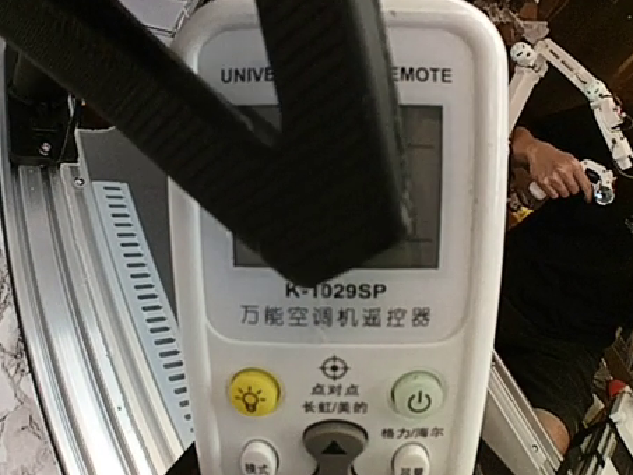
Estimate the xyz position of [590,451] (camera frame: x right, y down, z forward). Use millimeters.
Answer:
(424, 342, 602)

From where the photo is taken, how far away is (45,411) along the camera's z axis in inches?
10.53

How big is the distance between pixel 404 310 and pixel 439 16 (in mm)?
41

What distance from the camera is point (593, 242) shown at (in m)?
0.810

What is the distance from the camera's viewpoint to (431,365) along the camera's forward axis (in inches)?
2.59

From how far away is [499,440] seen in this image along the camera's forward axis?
0.520 metres

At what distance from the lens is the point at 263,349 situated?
0.220ft

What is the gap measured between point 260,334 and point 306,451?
2.1cm

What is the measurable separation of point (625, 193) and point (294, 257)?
3.080 ft

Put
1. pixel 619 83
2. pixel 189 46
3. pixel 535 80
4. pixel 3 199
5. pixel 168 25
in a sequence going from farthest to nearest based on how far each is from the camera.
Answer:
pixel 619 83 > pixel 535 80 > pixel 168 25 > pixel 3 199 > pixel 189 46

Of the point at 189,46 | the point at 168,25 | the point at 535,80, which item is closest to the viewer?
the point at 189,46

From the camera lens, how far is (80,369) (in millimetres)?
302

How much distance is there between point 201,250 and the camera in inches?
2.57

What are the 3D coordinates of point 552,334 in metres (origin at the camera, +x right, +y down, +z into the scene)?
(0.467, 0.198, 0.845)

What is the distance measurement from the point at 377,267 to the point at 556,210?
953mm

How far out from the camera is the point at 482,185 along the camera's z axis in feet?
0.198

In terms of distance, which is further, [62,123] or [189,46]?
[62,123]

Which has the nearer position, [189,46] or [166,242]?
[189,46]

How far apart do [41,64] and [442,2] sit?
0.054 meters

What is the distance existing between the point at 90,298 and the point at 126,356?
0.055 m

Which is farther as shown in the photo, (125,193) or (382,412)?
(125,193)

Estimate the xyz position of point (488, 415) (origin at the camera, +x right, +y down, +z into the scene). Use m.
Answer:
(0.214, 0.226, 0.538)

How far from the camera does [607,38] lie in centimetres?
351.8
